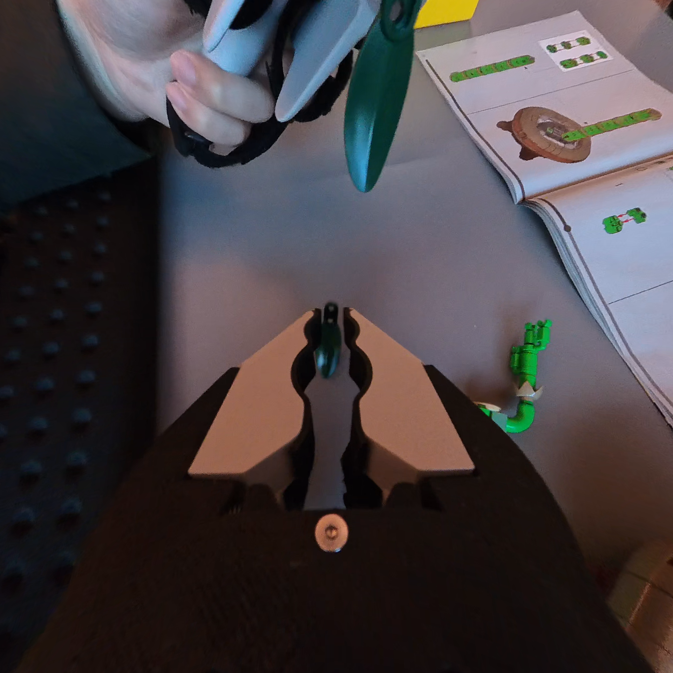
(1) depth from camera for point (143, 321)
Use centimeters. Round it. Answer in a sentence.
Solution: It's 18 cm away.
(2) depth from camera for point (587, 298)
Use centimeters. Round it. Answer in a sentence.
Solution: It's 19 cm away.
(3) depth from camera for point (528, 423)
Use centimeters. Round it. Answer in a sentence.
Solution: It's 15 cm away.
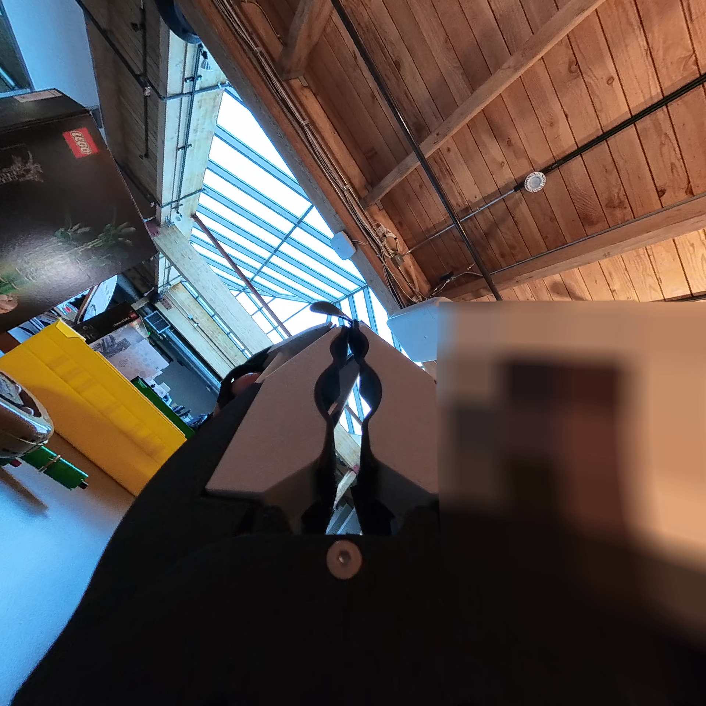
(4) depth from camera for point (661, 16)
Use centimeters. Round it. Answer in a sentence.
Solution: It's 145 cm away.
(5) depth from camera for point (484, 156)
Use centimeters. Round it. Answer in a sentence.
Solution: It's 225 cm away.
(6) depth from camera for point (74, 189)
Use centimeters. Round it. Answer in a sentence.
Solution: It's 34 cm away.
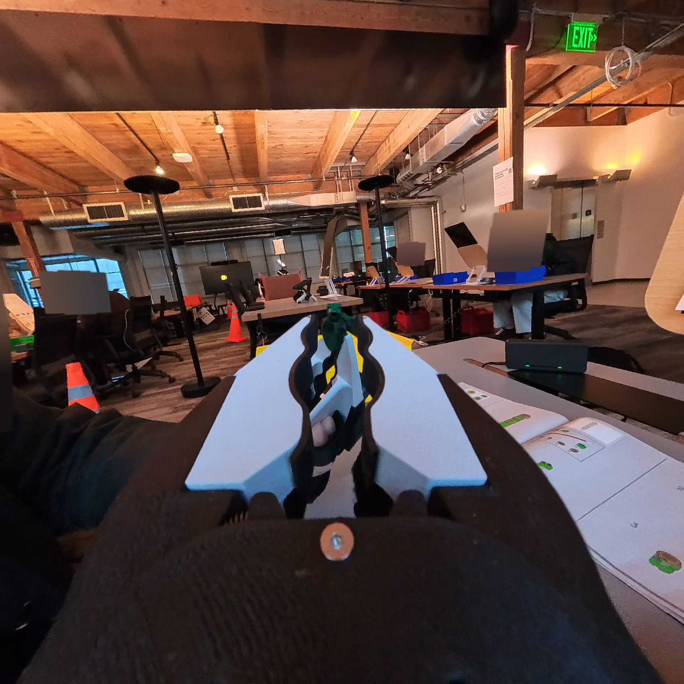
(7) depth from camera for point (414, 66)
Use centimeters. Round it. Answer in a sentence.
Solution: It's 264 cm away.
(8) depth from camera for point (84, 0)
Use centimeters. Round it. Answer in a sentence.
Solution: It's 201 cm away.
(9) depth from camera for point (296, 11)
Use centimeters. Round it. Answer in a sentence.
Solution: It's 235 cm away.
